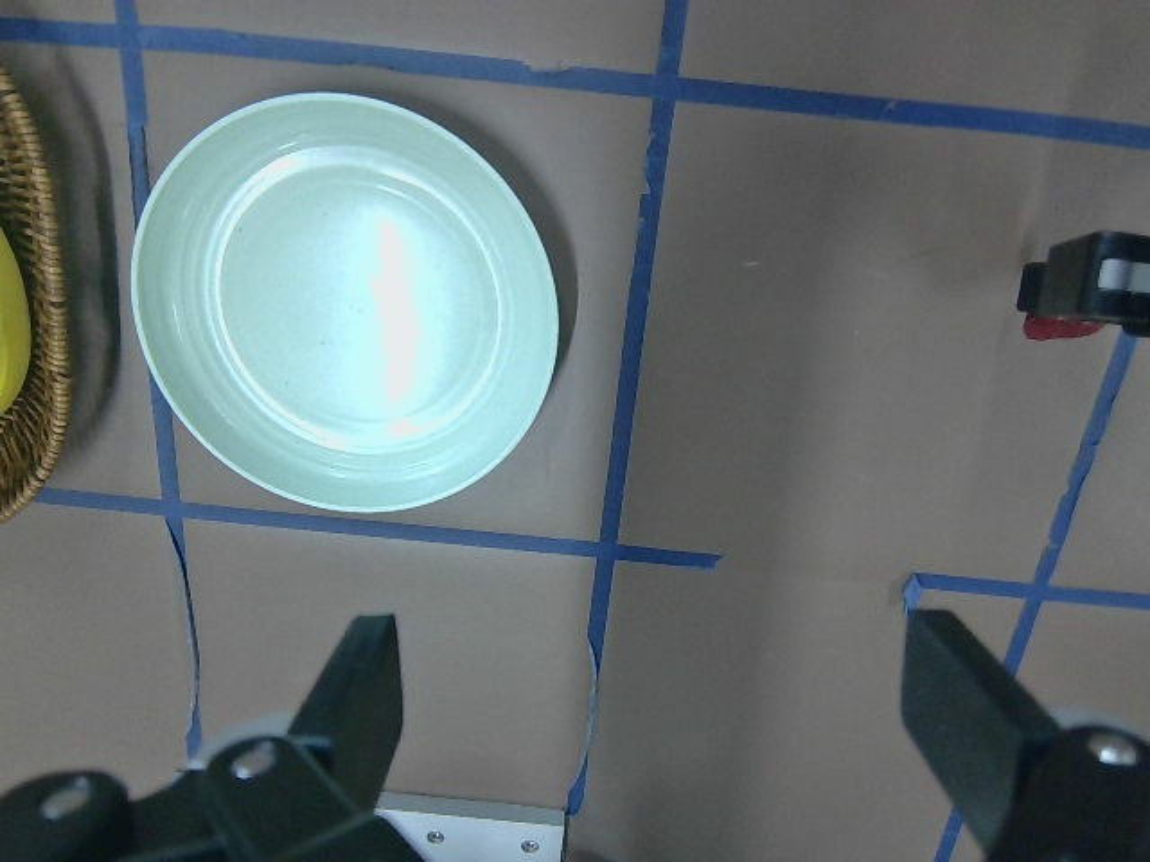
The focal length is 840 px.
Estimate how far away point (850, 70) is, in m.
0.36
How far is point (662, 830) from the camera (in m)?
0.53
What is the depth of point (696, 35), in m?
0.36
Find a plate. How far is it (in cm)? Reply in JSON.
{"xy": [345, 309], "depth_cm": 40.2}
